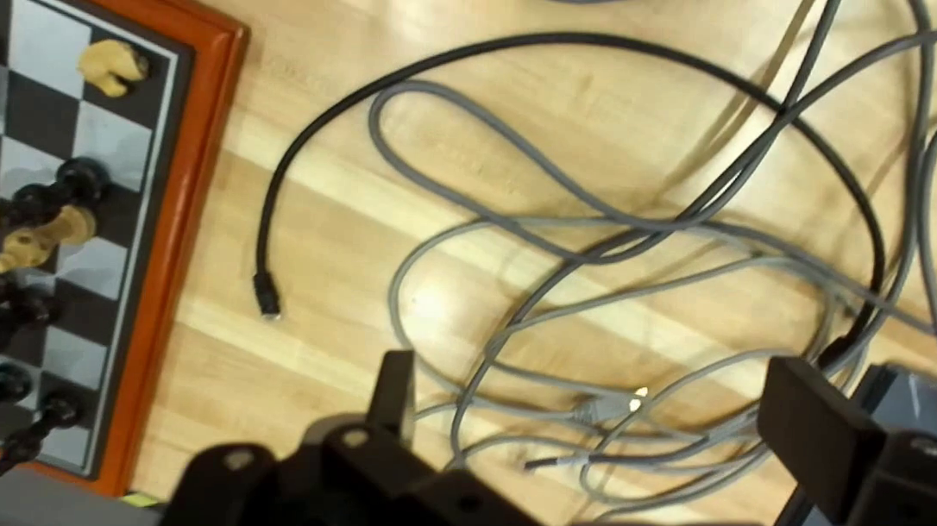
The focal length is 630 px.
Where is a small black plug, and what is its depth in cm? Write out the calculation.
Position in the image: (265, 295)
Endpoints: (261, 271), (273, 318)
Size in the image = sqrt((273 - 261)**2 + (318 - 271)**2) = 49 px
True size ~ 3.2 cm
Depth = focal length * true size / size in the image = 630 * 3.2 / 49 = 41.1 cm
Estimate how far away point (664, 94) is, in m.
0.347
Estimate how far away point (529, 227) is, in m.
0.385
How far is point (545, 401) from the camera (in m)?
0.442
